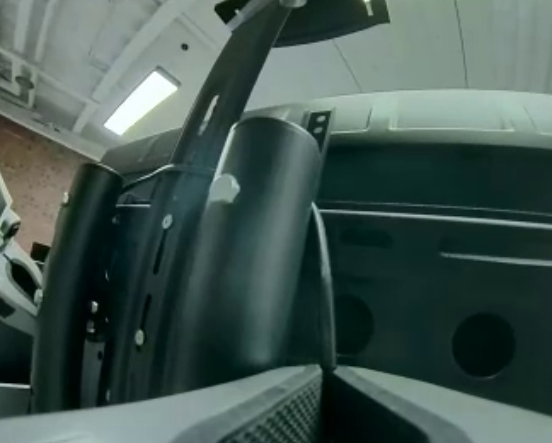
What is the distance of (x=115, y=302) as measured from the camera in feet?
0.712

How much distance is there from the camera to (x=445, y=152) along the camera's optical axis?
205 millimetres

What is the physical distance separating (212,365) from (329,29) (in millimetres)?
452

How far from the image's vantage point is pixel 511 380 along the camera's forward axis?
2.67 inches

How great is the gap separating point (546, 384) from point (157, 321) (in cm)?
22.8

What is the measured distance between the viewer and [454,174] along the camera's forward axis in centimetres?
19.3

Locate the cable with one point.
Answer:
(327,309)

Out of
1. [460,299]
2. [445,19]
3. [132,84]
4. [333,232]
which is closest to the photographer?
[460,299]

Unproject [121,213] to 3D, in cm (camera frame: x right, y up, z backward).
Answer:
(-16.0, 1.0, -25.6)

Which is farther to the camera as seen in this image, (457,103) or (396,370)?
(457,103)

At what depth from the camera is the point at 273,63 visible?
5.375 ft

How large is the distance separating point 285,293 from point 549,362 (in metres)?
0.124

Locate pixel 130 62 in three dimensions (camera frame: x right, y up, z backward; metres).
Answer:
(-1.059, 1.115, -1.619)

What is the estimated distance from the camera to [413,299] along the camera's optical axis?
0.103 meters

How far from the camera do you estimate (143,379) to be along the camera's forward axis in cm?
16.2

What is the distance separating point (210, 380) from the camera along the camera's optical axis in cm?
9.5

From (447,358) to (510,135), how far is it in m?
0.230

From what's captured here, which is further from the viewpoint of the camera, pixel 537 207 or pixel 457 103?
pixel 457 103
